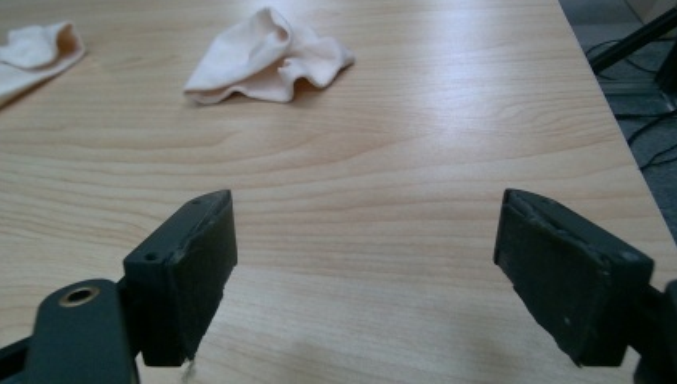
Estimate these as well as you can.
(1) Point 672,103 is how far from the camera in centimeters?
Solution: That's 124.9 cm.
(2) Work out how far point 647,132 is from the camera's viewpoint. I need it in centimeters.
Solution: Around 118.6 cm.
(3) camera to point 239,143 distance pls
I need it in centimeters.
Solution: It's about 19.9 cm away.
